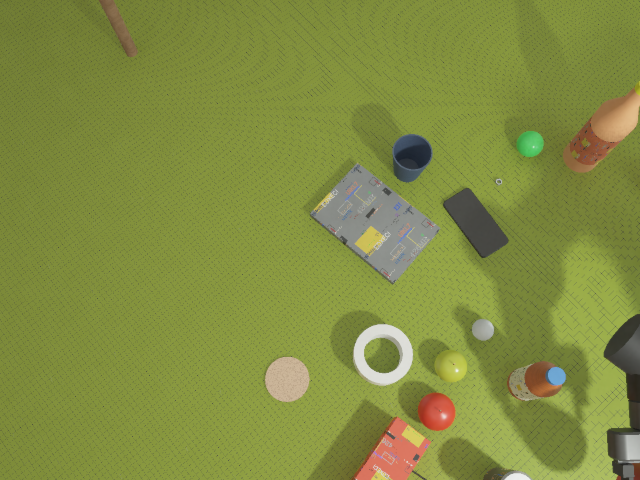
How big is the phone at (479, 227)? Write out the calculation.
Real size: about 14.8 cm
Endpoints: (455, 194), (496, 250)
Size in pixels = sqrt((496 - 455)^2 + (250 - 194)^2) = 69 px
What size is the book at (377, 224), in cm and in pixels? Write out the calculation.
Real size: about 22.9 cm
Endpoints: (334, 188), (416, 256)
Size in pixels = sqrt((416 - 334)^2 + (256 - 188)^2) = 107 px
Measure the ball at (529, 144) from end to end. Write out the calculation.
Real size: about 5.6 cm
Endpoints: (516, 144), (543, 144)
Size in pixels = 543 - 516 = 27 px
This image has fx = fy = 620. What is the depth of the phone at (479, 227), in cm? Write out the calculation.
Distance from the camera = focal length * real size / size in pixels = 620 * 14.8 / 69 = 133.0 cm
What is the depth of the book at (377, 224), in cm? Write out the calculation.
Distance from the camera = focal length * real size / size in pixels = 620 * 22.9 / 107 = 132.7 cm
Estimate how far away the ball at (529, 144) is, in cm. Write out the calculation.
Distance from the camera = focal length * real size / size in pixels = 620 * 5.6 / 27 = 128.6 cm
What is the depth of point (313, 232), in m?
1.332
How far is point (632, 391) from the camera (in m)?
0.985
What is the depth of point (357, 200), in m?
1.334
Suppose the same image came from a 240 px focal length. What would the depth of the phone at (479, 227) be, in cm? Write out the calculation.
Distance from the camera = focal length * real size / size in pixels = 240 * 14.8 / 69 = 51.5 cm
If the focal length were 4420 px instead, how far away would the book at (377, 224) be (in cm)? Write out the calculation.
Distance from the camera = focal length * real size / size in pixels = 4420 * 22.9 / 107 = 946.0 cm
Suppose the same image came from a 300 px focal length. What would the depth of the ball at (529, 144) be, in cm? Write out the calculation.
Distance from the camera = focal length * real size / size in pixels = 300 * 5.6 / 27 = 62.2 cm
